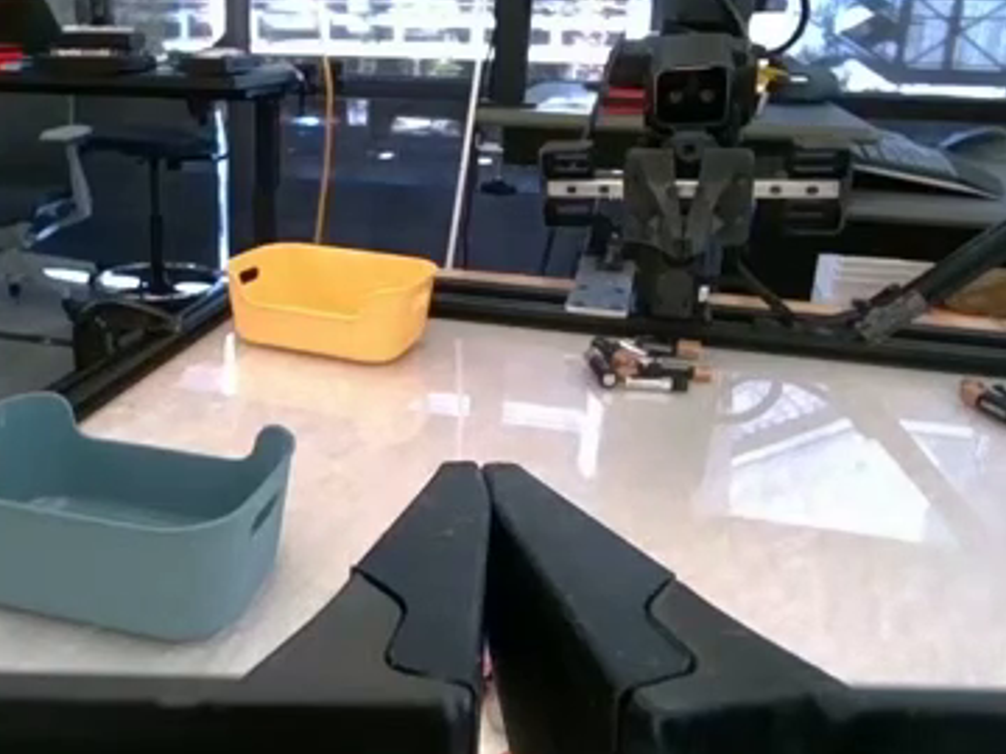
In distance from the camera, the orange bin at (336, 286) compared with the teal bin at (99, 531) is farther.
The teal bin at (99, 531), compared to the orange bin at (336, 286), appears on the left side in the image.
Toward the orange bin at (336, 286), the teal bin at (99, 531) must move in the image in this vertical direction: up.
